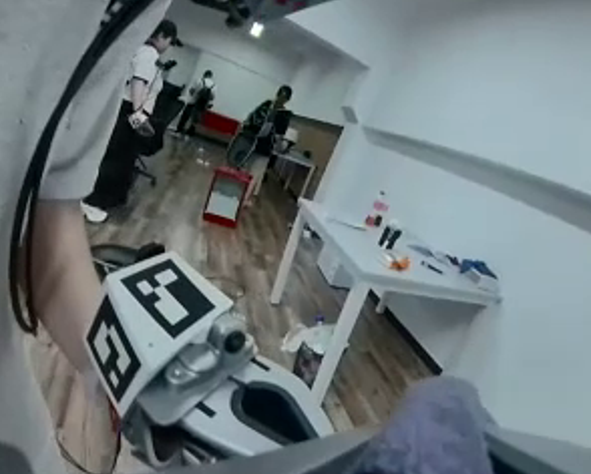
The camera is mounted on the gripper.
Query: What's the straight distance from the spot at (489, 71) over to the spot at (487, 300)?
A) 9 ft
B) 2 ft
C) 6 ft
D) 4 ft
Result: C) 6 ft
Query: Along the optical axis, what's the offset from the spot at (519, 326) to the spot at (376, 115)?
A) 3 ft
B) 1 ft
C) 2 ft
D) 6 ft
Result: D) 6 ft
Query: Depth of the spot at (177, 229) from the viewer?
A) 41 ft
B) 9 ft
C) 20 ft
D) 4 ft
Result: B) 9 ft
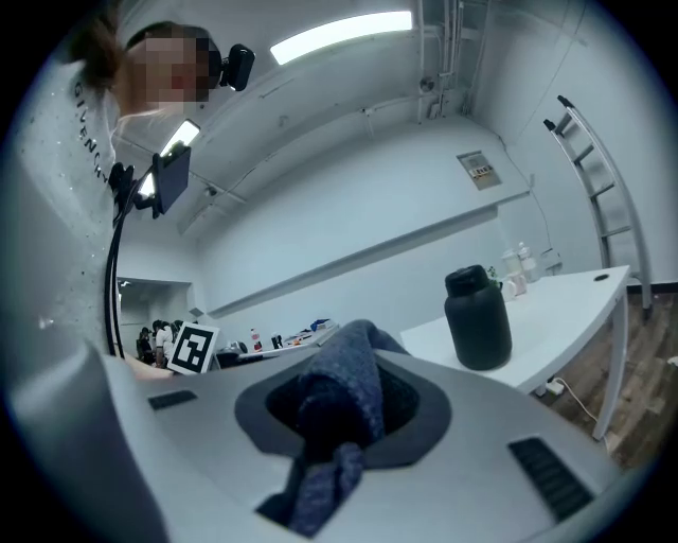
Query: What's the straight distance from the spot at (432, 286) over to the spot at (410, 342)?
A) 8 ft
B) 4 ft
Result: B) 4 ft
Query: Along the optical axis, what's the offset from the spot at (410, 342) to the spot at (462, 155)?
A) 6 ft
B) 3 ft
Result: B) 3 ft
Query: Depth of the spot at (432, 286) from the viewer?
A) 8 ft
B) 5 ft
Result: B) 5 ft
